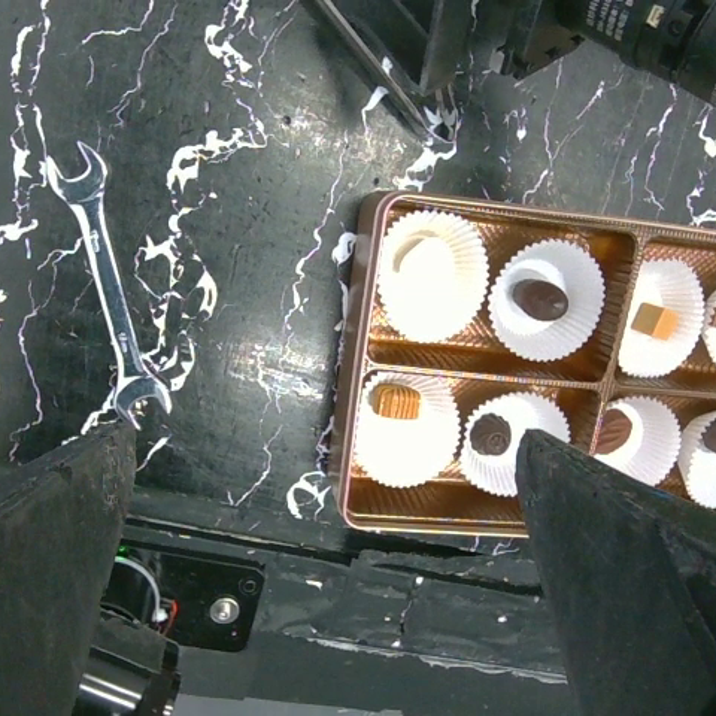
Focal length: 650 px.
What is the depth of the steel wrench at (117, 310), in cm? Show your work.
Actual size ~ 13.8 cm
Edges: (77, 176), (143, 398)
Size in the image = sqrt((143 - 77)**2 + (398 - 176)**2) = 232 px
Depth = focal length * actual size / size in the image = 650 * 13.8 / 232 = 38.7 cm
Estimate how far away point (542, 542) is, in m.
0.131
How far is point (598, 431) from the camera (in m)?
0.408
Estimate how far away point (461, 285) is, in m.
0.389
